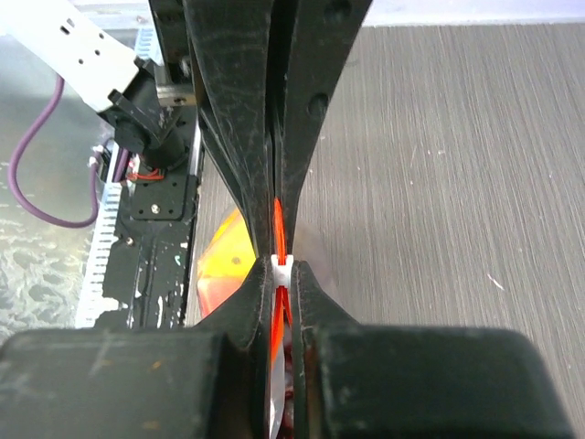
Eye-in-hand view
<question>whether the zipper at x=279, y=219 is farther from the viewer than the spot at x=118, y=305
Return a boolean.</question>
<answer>False</answer>
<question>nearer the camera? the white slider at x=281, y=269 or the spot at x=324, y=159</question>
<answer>The white slider at x=281, y=269.</answer>
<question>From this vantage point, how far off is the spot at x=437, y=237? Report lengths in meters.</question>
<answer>Roughly 0.455 m.</answer>
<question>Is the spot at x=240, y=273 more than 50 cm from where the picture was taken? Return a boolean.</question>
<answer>False</answer>
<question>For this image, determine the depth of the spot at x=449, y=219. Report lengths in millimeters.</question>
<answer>Roughly 463 mm.</answer>
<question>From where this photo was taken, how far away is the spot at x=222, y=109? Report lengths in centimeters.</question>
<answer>Roughly 11.9 cm.</answer>
